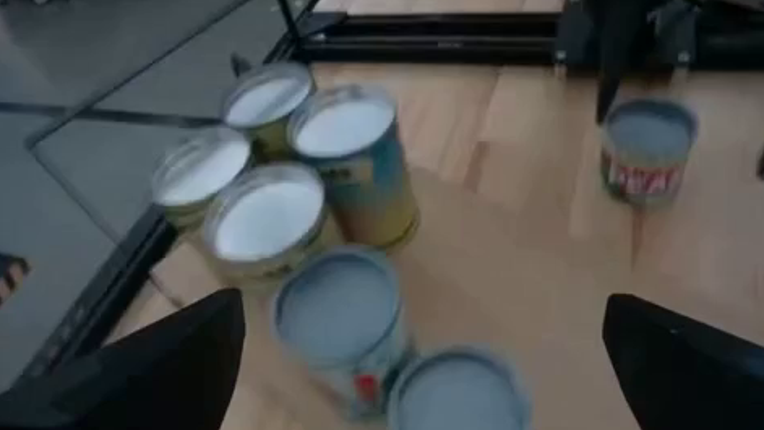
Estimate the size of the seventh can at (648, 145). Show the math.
Actual size ≈ 7.9 cm
Edge pixels: (648, 98), (648, 203)
Size in pixels = 203 - 98 = 105 px
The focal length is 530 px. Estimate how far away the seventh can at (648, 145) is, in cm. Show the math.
Depth = focal length · actual size / size in pixels = 530 · 7.9 / 105 = 39.9 cm
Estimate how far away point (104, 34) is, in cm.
288.3
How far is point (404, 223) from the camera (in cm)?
36.8
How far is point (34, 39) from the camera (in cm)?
304.1
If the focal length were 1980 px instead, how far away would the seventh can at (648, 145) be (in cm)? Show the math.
Depth = focal length · actual size / size in pixels = 1980 · 7.9 / 105 = 149.0 cm
